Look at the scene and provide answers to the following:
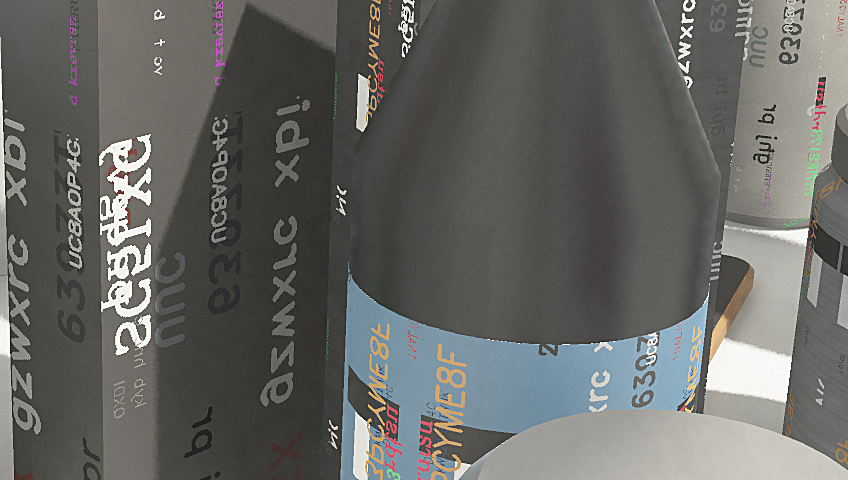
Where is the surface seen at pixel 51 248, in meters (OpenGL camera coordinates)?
(-0.088, -0.002, -0.459)

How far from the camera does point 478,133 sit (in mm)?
319

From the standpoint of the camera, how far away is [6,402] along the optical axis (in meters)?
0.57

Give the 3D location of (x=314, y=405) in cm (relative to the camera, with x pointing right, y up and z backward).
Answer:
(-2.9, -4.4, -51.8)

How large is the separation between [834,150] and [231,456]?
173 millimetres

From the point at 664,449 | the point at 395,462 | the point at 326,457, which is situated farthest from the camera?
the point at 326,457

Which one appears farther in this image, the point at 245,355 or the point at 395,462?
the point at 245,355

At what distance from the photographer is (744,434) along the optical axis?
0.986ft

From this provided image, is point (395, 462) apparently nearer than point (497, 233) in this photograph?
No

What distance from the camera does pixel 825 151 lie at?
722mm

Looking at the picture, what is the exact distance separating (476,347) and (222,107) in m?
0.16

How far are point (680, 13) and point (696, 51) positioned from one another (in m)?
0.01

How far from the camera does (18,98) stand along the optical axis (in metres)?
0.45

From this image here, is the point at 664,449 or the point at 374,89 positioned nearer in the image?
the point at 664,449

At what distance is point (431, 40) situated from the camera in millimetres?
330

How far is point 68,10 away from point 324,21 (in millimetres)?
72

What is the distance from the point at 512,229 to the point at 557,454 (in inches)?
1.67

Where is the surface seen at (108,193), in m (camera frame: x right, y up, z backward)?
(-0.072, 0.011, -0.443)

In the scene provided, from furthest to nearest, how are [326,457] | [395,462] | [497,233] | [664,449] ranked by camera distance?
[326,457]
[395,462]
[497,233]
[664,449]

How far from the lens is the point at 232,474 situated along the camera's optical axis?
501mm

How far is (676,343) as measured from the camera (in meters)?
0.34

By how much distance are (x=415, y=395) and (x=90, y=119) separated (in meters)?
0.14

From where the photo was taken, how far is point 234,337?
487mm
